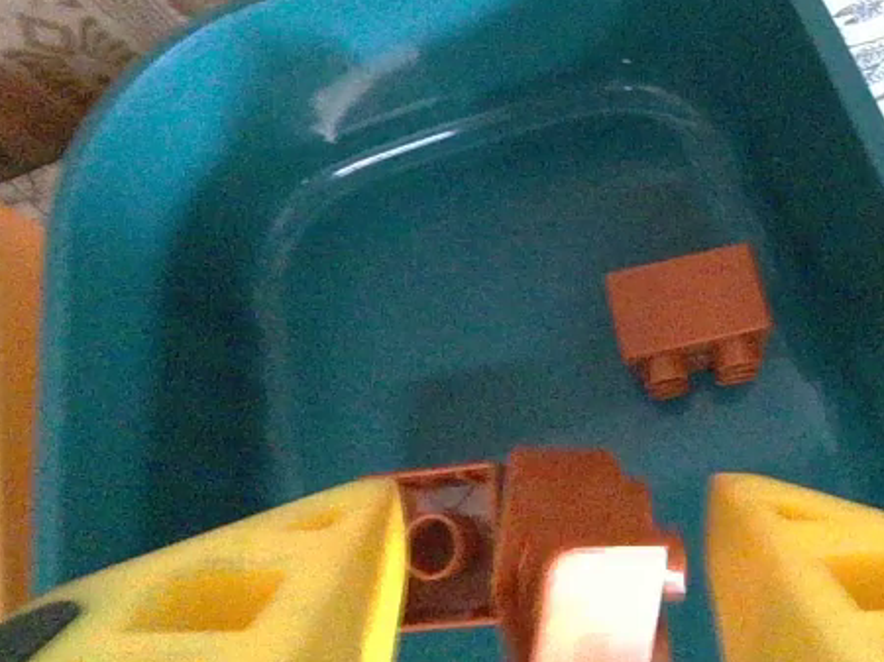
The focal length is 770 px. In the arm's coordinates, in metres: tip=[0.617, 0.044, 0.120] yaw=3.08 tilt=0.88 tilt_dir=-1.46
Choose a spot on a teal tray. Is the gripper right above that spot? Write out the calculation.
Teal tray: pixel (169, 244)
Spot straight below the gripper: (635, 540)
Gap right in the image ≈ -0.103 m
Gap up in the image ≈ 0.067 m
Image right, in the arm's axes = (cos(yaw), sin(yaw)) = (cos(3.08), sin(3.08)) = (-0.998, 0.062)
Image up, in the arm's axes = (-sin(yaw), cos(yaw)) = (-0.062, -0.998)
Move = gap right * image right + gap up * image up = -0.103 * (-0.998, 0.062) + 0.067 * (-0.062, -0.998) = (0.099, -0.073) m
Goal = tip + move = (0.617, 0.044) + (0.099, -0.073) = (0.716, -0.029) m
Length of the move = sqrt(0.099^2 + (-0.073)^2) = 0.123 m
Lined up (within 0.02 m)? 0.123 >= 0.02, so no
